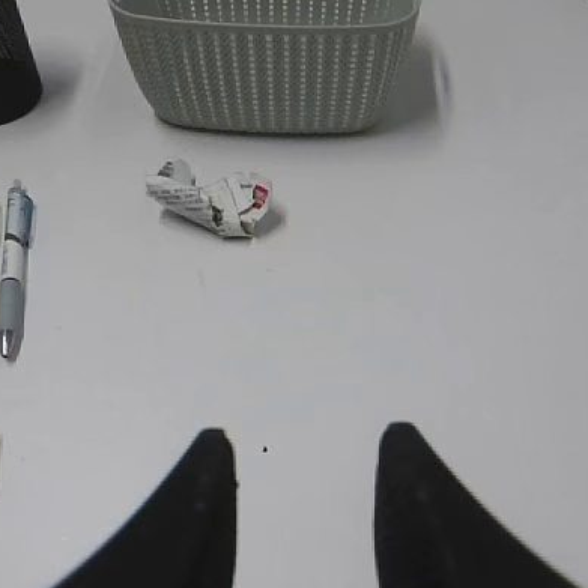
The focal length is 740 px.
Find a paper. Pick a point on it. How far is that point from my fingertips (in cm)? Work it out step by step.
Where the fingertips would meet: at (310, 486), depth ≈ 12.1 cm
Paper: at (215, 200), depth ≈ 44.1 cm
Ahead = object depth − fingertip depth = 44.1 − 12.1 = 32.0 cm
Right of the fingertips ≈ -6.0 cm
Down from the fingertips ≈ -10.4 cm
Distance = √(ahead² + right² + down²) = √(32.0² + (-6.0)² + (-10.4)²) = 34.2 cm
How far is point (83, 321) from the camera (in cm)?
41.1
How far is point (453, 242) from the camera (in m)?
0.45
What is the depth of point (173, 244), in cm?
44.7
